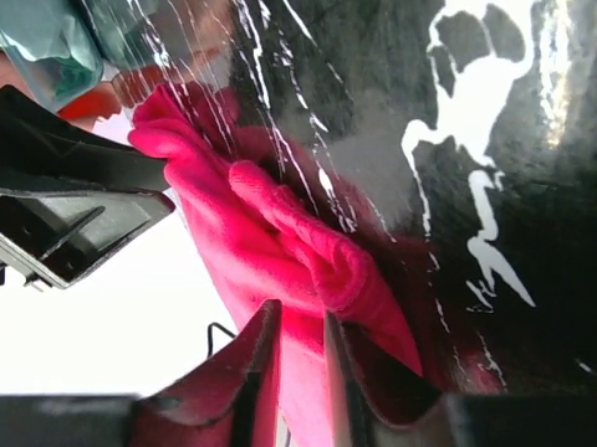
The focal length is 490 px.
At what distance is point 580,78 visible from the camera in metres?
0.05

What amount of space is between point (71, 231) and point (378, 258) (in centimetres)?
20.8

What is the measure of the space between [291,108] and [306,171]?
21 millimetres

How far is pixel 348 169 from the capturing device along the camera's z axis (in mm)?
110

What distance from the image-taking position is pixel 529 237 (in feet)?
0.22

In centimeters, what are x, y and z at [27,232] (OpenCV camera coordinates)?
(-14.8, 0.5, 26.8)

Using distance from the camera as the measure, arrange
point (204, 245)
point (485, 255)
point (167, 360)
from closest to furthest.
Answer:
point (485, 255)
point (204, 245)
point (167, 360)

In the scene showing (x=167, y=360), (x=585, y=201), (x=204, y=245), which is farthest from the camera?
(x=167, y=360)

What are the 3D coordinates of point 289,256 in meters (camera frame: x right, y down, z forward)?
(-0.003, 0.010, 0.151)

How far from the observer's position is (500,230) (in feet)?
0.23

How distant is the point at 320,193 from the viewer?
0.442 ft

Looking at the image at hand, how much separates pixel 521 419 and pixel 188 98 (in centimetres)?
22.3

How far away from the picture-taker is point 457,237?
8.3cm

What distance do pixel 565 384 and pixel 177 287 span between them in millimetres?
918

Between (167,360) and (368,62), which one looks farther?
(167,360)

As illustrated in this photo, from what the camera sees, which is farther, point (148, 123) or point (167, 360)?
point (167, 360)

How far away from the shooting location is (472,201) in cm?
7.4

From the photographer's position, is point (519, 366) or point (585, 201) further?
point (519, 366)

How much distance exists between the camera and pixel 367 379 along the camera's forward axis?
0.281ft

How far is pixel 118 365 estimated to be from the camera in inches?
37.55

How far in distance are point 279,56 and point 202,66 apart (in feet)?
0.25

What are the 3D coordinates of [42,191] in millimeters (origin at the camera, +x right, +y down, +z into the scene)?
(-131, -16, 253)
